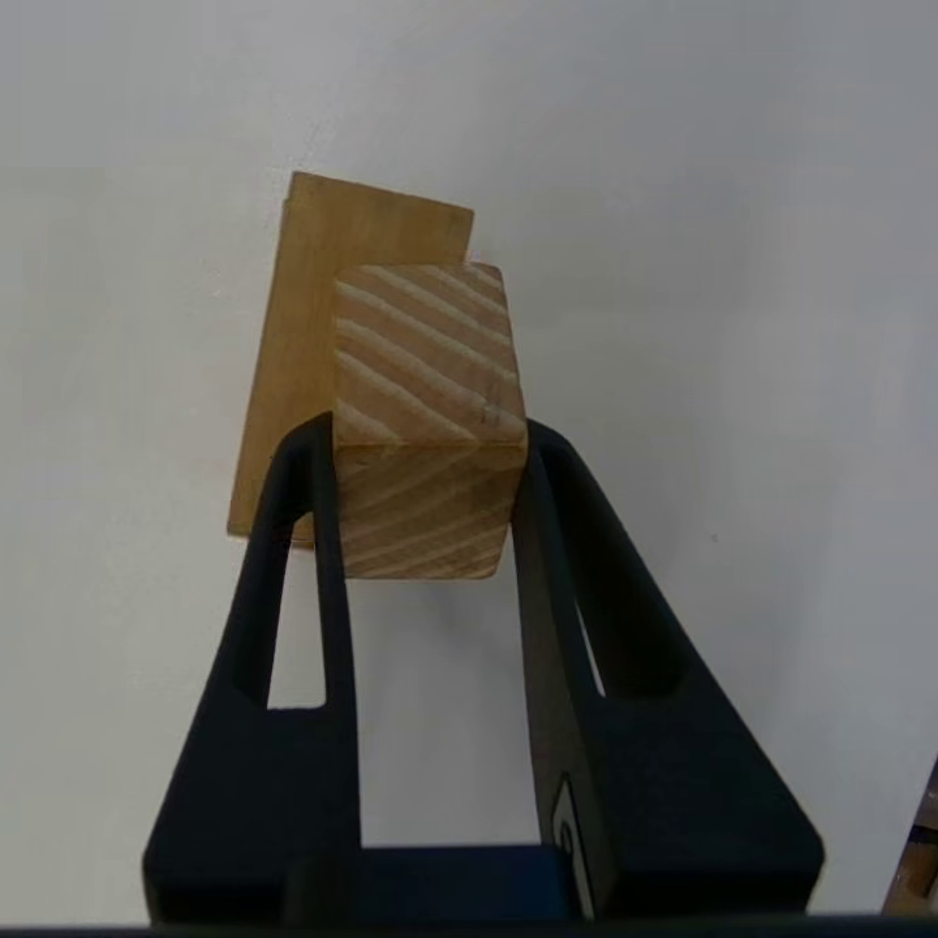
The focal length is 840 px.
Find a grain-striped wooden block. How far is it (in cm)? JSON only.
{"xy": [427, 395], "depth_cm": 11.7}
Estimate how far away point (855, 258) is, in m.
0.169
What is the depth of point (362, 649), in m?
0.183
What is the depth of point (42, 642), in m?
0.184
